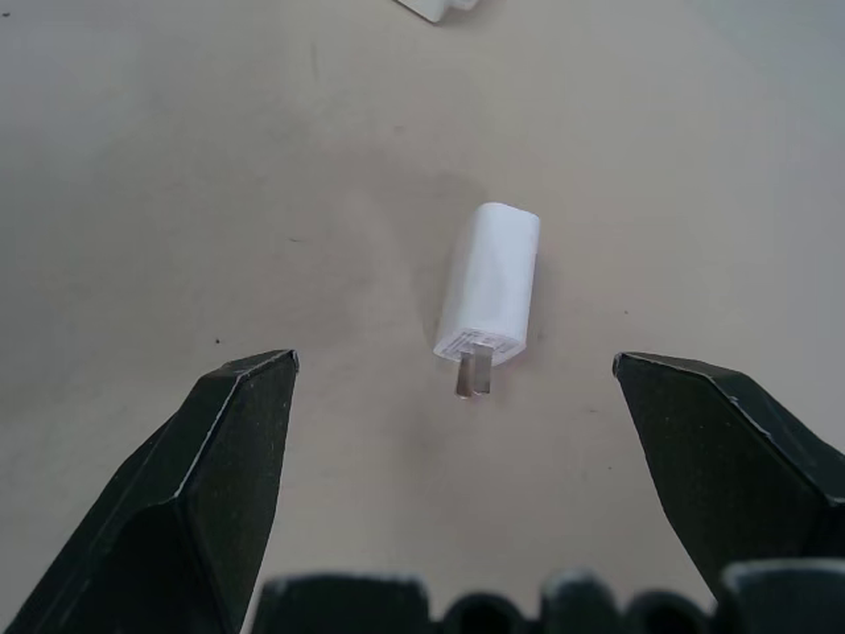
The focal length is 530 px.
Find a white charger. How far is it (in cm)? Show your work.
Position in the image: (482, 330)
Opposite edges: (470, 395), (508, 206)
Size in the image = √((508 − 470)² + (395 − 206)²) = 193 px
Actual size ≈ 6.9 cm
Distance = focal length × actual size ÷ size in the image = 530 × 6.9 ÷ 193 = 18.9 cm
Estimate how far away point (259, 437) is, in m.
0.080
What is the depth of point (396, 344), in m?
0.191
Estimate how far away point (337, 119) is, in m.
0.214
